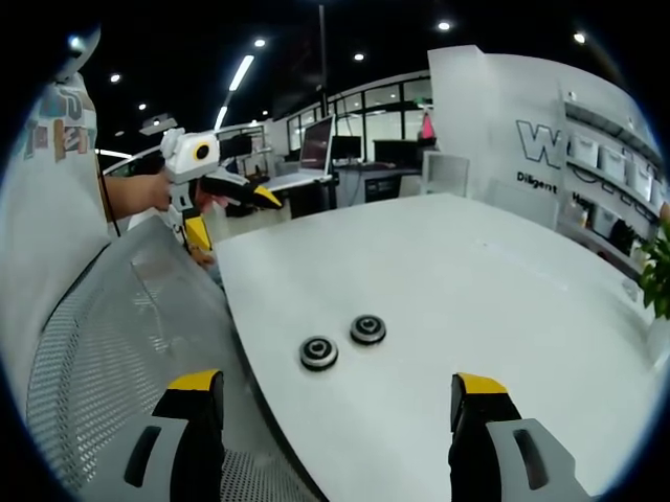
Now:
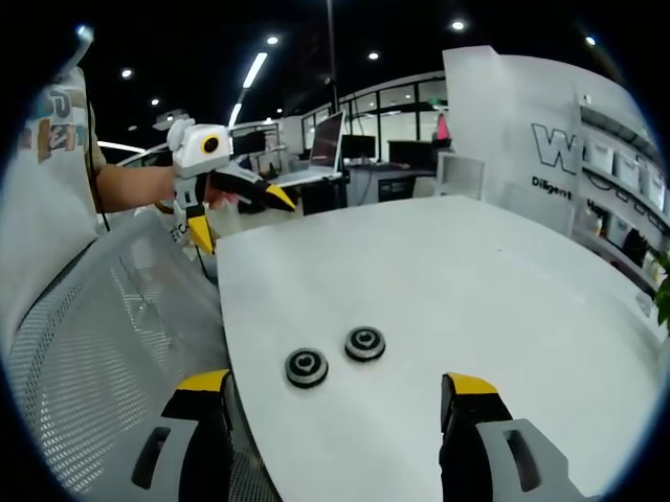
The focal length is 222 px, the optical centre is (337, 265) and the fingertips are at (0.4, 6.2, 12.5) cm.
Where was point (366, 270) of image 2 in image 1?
[363, 266]
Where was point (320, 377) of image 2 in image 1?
[332, 360]
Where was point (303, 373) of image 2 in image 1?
[316, 357]
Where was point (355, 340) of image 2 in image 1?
[359, 326]
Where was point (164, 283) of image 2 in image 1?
[175, 285]
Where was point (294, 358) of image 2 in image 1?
[308, 344]
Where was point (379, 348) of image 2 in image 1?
[381, 333]
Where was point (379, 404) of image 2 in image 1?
[386, 381]
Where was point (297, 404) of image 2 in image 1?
[313, 386]
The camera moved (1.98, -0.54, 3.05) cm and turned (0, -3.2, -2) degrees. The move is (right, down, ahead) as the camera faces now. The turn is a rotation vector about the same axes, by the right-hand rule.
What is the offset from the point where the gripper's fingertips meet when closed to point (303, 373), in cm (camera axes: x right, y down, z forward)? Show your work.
In image 1: (316, 357)
Lens distortion: too large to triangulate
Depth by eye ~ 19.0 cm
Right of the camera ~ -3.3 cm
Down from the camera ~ 10.3 cm
From the fingertips = (right, down, depth) - fingertips = (-3.3, 10.3, 19.0) - (0.4, 6.2, 12.5) = (-3.7, 4.1, 6.5) cm
Between the fingers? no
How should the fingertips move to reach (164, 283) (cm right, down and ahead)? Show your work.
In image 1: (175, 285)
Lens distortion: too large to triangulate
Depth by eye ~ 23.7 cm
Right of the camera ~ -23.9 cm
Down from the camera ~ 2.5 cm
From the fingertips = (right, down, depth) - fingertips = (-23.9, 2.5, 23.7) - (0.4, 6.2, 12.5) = (-24.3, -3.7, 11.2) cm
Between the fingers? no
